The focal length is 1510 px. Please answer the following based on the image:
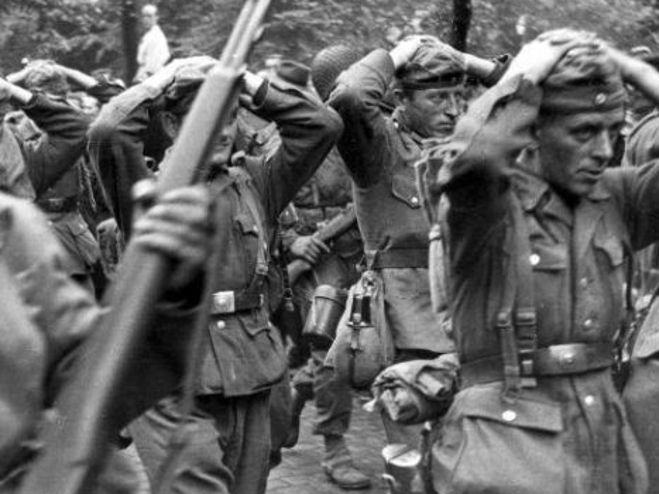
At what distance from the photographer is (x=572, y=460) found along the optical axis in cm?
440

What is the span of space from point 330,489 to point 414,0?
12223mm

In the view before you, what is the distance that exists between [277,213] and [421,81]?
4.07 feet

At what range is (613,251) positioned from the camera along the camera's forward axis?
15.1ft

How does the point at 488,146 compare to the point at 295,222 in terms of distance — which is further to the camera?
the point at 295,222

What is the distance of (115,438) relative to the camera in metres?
2.64

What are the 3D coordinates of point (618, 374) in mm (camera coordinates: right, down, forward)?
(1113, 491, 5790)

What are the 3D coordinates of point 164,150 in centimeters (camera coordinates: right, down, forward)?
(-74, -43, 675)

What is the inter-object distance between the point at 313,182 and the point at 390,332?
3.17 metres

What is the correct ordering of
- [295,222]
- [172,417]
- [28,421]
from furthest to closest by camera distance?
[295,222] → [172,417] → [28,421]

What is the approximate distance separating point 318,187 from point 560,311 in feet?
18.7

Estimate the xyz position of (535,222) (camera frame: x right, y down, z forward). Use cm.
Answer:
(62, -7, 455)

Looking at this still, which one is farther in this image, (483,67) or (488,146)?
(483,67)

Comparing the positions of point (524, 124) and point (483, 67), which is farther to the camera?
point (483, 67)

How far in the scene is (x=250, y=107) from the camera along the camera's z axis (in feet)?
20.9

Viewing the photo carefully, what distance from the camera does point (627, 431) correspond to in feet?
15.1

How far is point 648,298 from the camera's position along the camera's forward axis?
5.85m

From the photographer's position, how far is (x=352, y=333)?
7239 millimetres

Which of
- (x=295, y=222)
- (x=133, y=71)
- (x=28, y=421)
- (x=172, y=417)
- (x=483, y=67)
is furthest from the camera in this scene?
(x=133, y=71)

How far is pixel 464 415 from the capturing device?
4.46m

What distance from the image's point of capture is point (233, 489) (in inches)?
232

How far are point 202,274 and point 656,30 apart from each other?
1050 cm

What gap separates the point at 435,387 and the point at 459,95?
2.84 meters
